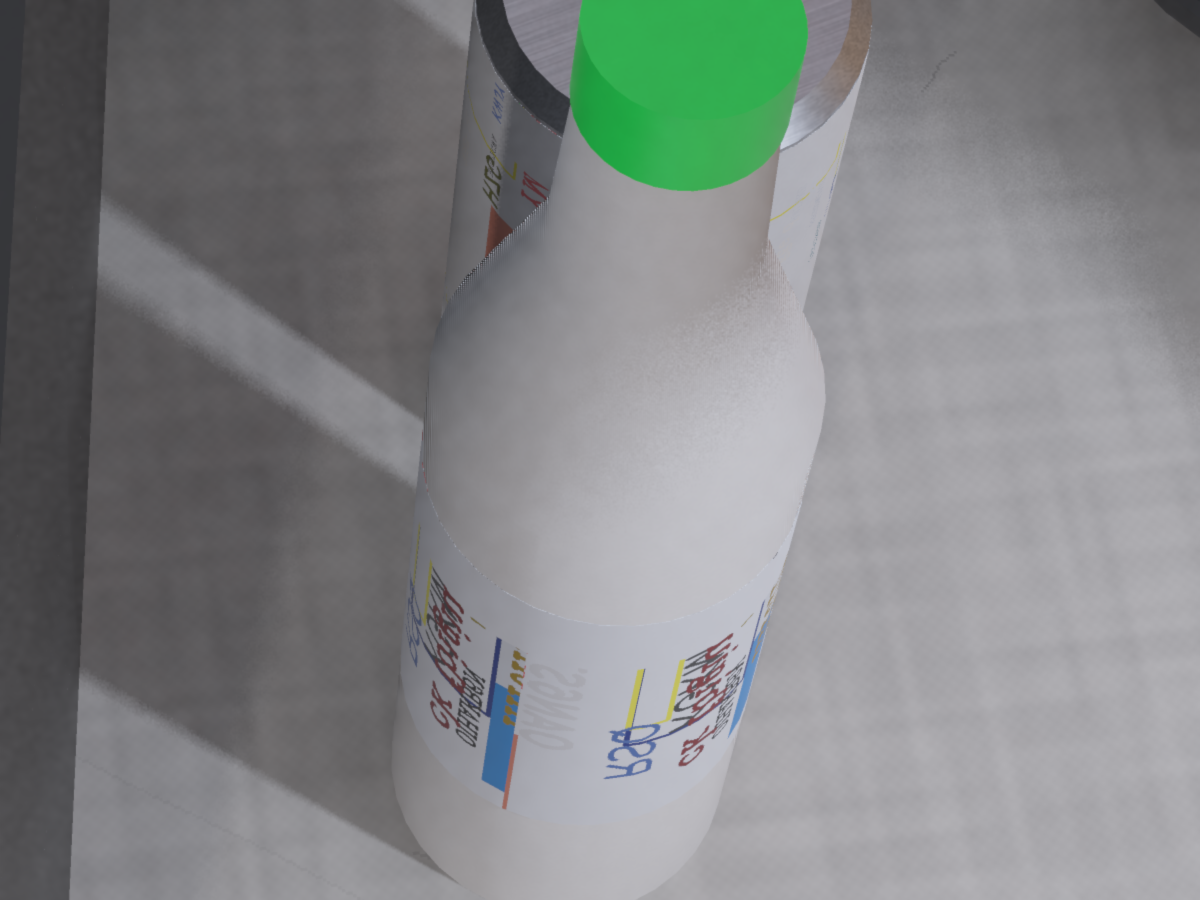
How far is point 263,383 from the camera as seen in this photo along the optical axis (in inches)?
29.88

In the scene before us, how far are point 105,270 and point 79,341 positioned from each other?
0.076 m

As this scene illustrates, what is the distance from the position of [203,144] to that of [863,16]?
170 mm

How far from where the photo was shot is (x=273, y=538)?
0.743 metres

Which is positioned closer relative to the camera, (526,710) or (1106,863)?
(526,710)

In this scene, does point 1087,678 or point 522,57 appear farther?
point 1087,678

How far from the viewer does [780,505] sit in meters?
0.601

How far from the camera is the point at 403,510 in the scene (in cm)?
74.8

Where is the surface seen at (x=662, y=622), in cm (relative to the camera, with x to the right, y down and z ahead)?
(1.0, 2.6, 61.3)

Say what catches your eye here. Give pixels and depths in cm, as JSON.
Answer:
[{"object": "bottle", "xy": [611, 471], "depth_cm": 58.1}]

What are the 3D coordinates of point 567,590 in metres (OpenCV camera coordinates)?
(-0.005, 0.021, 0.604)

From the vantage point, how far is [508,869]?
69.8 centimetres

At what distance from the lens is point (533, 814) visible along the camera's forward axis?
26.58 inches

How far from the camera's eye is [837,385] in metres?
0.770

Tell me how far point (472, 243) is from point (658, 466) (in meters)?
0.134

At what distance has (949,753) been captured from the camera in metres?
0.734

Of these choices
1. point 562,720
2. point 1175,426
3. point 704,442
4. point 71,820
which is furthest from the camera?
point 1175,426

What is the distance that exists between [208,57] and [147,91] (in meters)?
0.014
